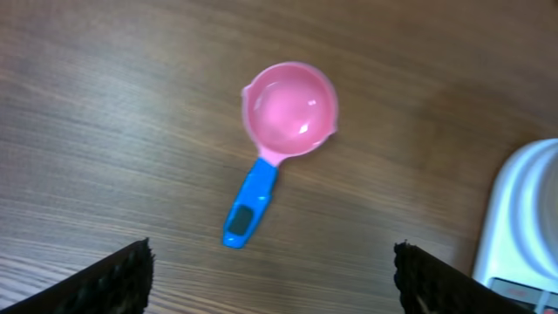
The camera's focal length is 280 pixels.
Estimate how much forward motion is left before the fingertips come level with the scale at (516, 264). 13.3 centimeters.
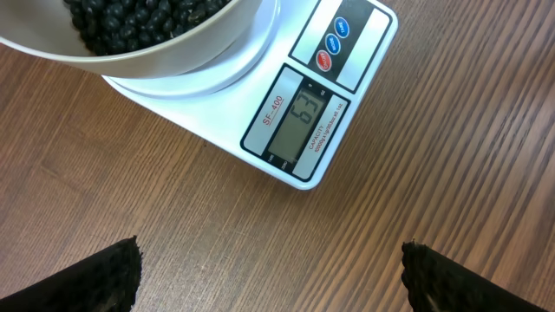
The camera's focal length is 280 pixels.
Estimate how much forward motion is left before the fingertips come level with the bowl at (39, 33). 8.9 centimeters.
